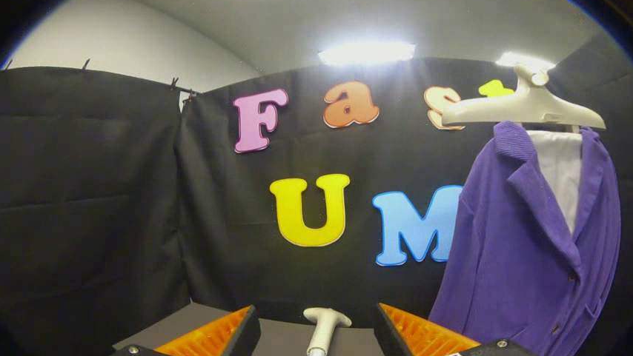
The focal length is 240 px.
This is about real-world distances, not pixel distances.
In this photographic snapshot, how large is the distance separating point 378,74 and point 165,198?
1155 millimetres

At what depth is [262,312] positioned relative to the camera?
875 mm

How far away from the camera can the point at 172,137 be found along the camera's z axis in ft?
3.442

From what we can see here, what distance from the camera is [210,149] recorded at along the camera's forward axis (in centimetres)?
103.4

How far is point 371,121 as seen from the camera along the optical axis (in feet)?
3.136

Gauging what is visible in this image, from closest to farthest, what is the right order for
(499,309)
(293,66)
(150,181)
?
1. (499,309)
2. (150,181)
3. (293,66)

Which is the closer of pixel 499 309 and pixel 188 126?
pixel 499 309

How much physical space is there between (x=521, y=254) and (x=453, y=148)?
0.739m

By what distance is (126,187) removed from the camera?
78.7 centimetres

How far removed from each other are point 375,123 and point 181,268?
1117mm

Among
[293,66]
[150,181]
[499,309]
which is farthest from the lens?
[293,66]

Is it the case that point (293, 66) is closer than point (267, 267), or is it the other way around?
point (267, 267)

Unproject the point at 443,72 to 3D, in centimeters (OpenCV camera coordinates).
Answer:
(59.5, -60.1, 94.2)

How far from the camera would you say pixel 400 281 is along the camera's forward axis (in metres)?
0.821

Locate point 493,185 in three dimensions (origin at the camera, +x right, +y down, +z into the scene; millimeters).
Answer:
(253, 3, 282)

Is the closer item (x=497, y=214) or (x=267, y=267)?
(x=497, y=214)

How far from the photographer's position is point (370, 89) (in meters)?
0.982

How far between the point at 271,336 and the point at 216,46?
2676 millimetres

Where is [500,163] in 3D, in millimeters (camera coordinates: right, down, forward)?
(265, -34, 279)

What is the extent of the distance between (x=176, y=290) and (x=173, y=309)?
10.9 cm

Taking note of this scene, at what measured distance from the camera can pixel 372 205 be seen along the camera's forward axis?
892 mm

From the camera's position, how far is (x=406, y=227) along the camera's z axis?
2.800ft

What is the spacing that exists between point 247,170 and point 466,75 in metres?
1.161
